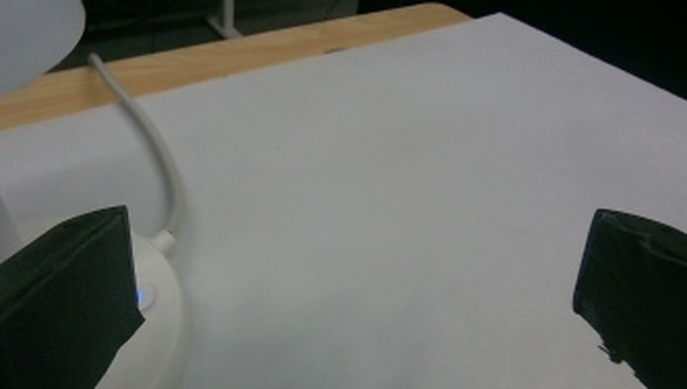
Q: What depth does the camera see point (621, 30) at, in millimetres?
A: Looking through the camera, point (621, 30) is about 806 millimetres away.
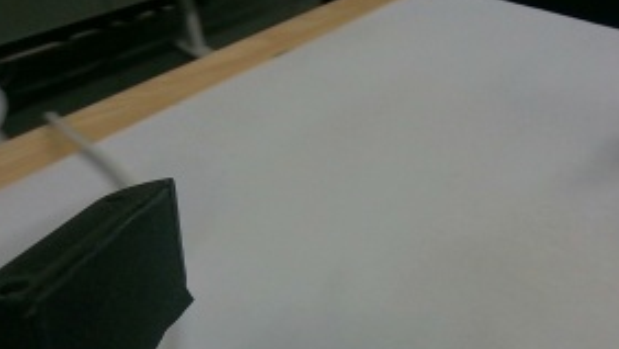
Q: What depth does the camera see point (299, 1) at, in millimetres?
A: Looking through the camera, point (299, 1) is about 2269 millimetres away.
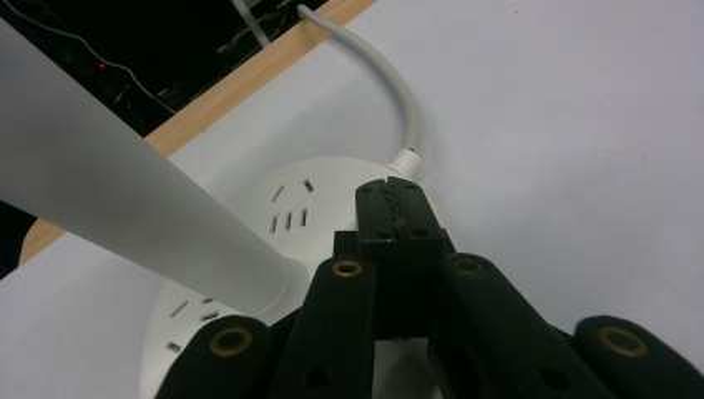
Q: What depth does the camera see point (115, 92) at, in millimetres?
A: Looking through the camera, point (115, 92) is about 1522 millimetres away.
